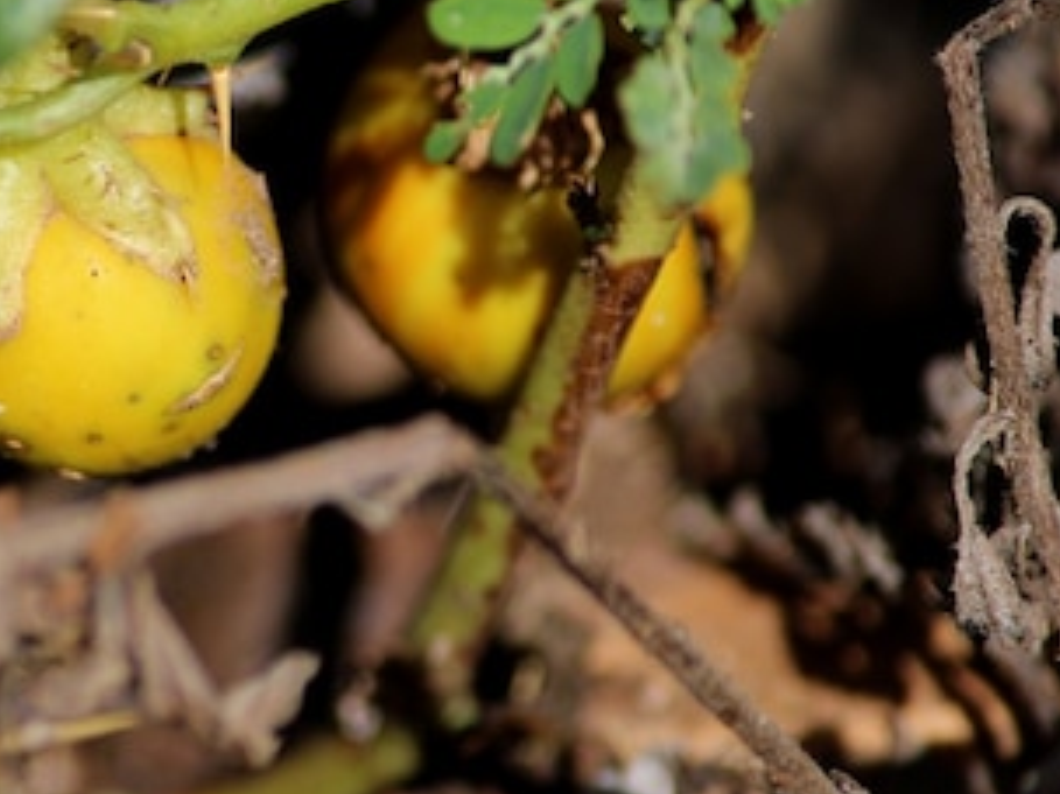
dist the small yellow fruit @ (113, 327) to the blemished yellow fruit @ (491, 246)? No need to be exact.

Just about 33 mm.

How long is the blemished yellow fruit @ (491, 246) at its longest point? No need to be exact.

About 29 mm.

